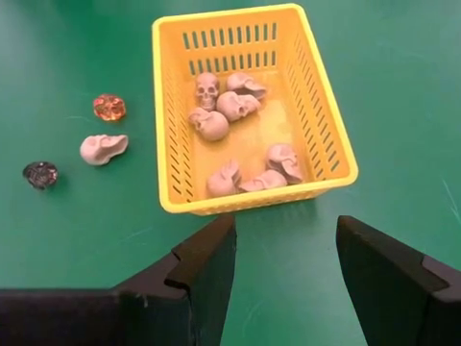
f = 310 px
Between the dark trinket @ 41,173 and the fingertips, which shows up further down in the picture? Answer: The fingertips are further down in the picture.
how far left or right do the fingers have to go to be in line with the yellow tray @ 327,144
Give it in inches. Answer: It comes to 1.3 in to the right.
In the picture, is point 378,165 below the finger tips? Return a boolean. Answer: False.
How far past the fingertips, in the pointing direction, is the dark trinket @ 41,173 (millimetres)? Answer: 116 mm.
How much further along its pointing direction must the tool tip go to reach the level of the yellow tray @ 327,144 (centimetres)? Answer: 10.4 cm more.
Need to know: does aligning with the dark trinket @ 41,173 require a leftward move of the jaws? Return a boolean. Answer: True
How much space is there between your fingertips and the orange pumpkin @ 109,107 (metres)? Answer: Around 0.207 m to the orange pumpkin @ 109,107.
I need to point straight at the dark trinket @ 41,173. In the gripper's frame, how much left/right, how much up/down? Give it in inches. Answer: Shift 6.7 in to the left and 0.9 in down.
